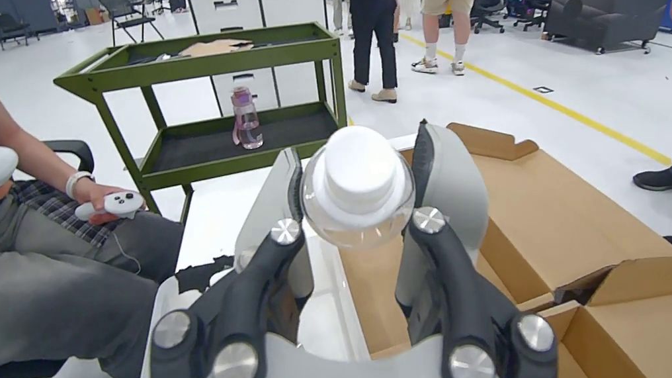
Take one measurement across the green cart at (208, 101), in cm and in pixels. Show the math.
Physical size ≈ 66.7 cm
Endpoints: (117, 149), (334, 36)
Apparent size = √((334 - 117)² + (149 - 36)²) = 245 px
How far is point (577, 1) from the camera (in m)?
3.047
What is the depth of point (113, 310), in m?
0.532
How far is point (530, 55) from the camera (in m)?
3.062
